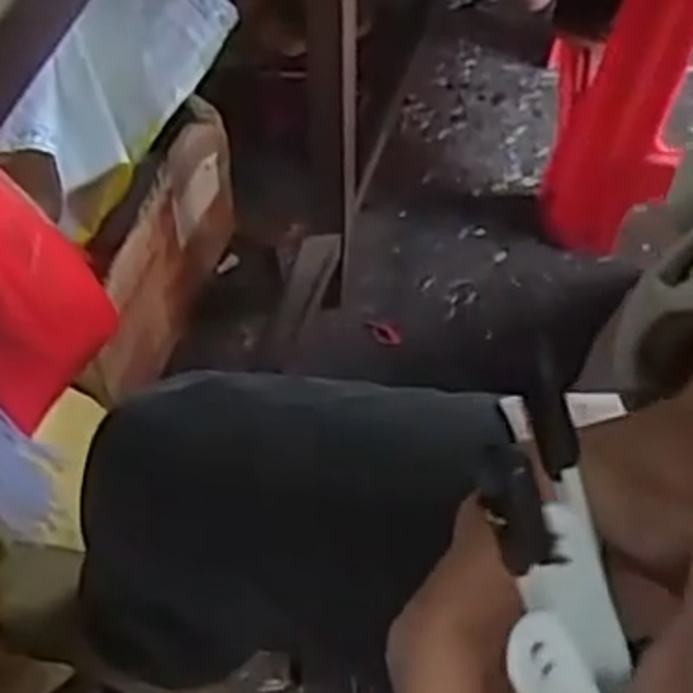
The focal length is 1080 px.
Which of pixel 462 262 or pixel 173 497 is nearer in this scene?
pixel 173 497

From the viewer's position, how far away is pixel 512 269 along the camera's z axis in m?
1.35

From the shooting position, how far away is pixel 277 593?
1.583 feet

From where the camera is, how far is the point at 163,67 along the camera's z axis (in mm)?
1172

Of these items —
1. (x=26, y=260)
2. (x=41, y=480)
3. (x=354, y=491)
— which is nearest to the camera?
(x=354, y=491)

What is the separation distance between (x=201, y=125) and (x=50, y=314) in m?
0.48

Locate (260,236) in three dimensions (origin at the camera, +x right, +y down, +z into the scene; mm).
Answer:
(-113, -144, 1411)

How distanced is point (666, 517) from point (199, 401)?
316mm

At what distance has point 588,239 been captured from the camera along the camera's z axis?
1373mm

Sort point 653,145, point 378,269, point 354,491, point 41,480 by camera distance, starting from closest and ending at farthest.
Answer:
1. point 354,491
2. point 41,480
3. point 653,145
4. point 378,269

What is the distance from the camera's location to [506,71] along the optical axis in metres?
1.60

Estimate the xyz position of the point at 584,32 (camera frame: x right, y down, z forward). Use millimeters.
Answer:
(297, -392, 1366)

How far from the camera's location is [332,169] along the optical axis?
1.55 metres

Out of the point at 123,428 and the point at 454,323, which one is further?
the point at 454,323

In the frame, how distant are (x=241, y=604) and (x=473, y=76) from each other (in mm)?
1229

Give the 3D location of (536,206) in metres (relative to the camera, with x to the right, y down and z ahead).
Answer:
(0.242, -0.179, 1.395)

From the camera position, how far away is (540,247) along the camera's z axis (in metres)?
1.37

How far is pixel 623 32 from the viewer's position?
111.6cm

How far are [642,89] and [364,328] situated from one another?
406 millimetres

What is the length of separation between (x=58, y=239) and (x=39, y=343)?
3.12 inches

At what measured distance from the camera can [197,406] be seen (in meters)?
0.49

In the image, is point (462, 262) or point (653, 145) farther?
point (462, 262)

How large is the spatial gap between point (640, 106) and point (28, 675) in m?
0.85
